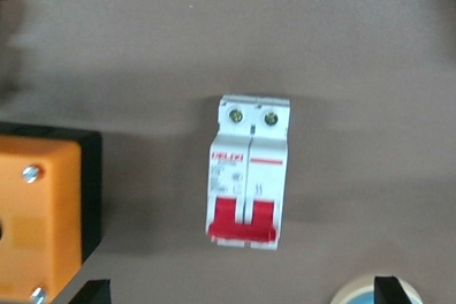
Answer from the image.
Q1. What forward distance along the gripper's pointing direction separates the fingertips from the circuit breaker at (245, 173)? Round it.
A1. 0.05 m

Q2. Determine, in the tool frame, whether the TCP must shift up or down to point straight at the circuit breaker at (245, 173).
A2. up

